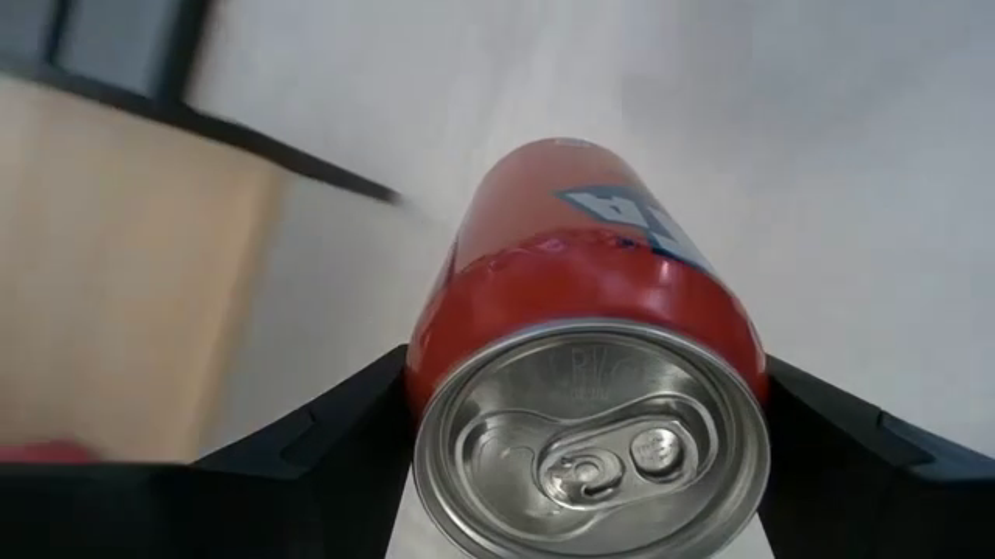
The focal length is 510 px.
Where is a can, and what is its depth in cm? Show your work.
Position in the image: (585, 379)
Opposite edges: (409, 351), (758, 345)
Span in pixels = sqrt((758 - 409)^2 + (351 - 345)^2) = 349 px
True span: about 6.3 cm
Depth = focal length * true span / span in pixels = 510 * 6.3 / 349 = 9.2 cm
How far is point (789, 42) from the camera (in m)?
0.352
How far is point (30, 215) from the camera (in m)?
0.272
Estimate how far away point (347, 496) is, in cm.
7.4
